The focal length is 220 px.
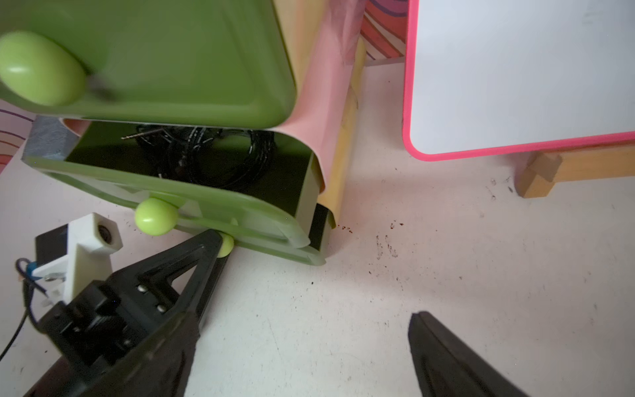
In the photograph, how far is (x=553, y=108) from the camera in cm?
15.7

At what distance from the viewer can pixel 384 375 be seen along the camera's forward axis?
0.582 feet

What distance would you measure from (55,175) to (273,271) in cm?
18.4

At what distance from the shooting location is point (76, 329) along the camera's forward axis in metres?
0.137

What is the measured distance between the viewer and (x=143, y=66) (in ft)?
0.271

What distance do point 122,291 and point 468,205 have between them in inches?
11.76

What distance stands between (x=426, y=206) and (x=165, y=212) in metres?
0.225

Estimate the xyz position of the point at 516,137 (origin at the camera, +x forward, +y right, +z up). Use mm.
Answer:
(169, 161, 43)

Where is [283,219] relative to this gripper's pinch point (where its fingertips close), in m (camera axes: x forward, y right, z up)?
(0.008, -0.011, 0.041)

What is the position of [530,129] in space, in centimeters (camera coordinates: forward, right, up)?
(16.5, 16.8, 4.7)

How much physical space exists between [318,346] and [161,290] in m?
0.139

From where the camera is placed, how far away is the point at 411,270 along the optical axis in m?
0.203

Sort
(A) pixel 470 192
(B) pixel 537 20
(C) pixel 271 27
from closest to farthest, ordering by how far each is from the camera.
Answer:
(C) pixel 271 27 → (B) pixel 537 20 → (A) pixel 470 192

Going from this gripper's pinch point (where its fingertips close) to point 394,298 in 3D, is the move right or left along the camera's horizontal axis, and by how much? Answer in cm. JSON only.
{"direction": "right", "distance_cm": 7.8}

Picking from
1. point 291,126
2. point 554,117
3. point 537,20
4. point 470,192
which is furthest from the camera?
point 470,192

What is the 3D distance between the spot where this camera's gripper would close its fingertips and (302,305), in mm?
125

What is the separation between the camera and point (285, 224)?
0.108 meters

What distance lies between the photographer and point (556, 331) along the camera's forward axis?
16.6 centimetres

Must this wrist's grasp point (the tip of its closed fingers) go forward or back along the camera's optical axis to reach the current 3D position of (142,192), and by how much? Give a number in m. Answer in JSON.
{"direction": "forward", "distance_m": 0.035}

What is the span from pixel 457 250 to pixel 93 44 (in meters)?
0.264

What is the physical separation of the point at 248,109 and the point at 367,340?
19.2 cm

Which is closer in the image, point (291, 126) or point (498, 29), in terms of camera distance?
point (291, 126)

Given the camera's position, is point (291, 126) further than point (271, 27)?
Yes

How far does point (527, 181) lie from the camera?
0.198 meters

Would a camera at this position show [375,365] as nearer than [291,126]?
No

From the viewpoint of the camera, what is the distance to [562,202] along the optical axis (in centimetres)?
19.8

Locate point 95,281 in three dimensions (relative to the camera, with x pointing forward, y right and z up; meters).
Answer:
(0.157, -0.149, -0.055)
